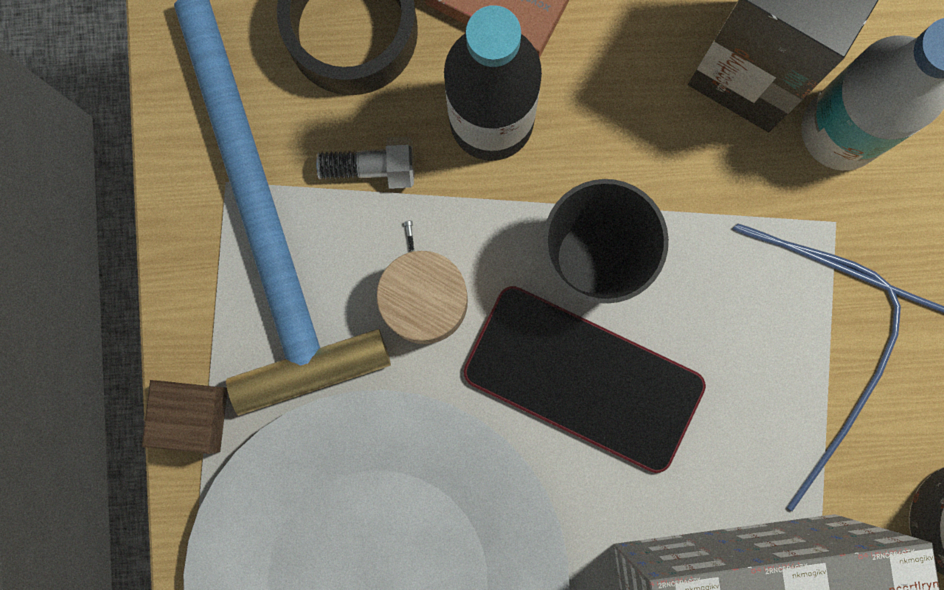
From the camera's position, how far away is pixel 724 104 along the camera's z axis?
999 millimetres

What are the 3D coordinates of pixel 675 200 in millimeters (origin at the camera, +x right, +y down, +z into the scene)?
(143, -67, 1001)

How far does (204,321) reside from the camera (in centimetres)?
99.7

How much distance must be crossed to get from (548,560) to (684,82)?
348mm

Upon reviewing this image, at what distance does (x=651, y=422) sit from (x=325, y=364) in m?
0.23

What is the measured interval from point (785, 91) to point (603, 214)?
0.15 metres

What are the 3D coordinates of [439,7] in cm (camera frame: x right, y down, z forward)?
(-2.3, -20.3, 100.4)

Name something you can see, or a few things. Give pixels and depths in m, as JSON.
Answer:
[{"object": "cup", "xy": [605, 241], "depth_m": 0.993}]

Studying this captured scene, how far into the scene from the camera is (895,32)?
1009 millimetres

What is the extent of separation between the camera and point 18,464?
1.45 metres

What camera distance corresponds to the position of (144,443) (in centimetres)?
94.4

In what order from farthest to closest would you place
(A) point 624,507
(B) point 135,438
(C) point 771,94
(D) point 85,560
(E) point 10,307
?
1. (B) point 135,438
2. (D) point 85,560
3. (E) point 10,307
4. (A) point 624,507
5. (C) point 771,94

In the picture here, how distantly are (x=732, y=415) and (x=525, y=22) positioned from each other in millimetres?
308

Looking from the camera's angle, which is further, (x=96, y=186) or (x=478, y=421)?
(x=96, y=186)

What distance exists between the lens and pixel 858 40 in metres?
1.01

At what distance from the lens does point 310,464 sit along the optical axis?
97.7 cm

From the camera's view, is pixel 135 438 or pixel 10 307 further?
pixel 135 438

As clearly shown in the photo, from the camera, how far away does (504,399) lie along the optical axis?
0.98 metres
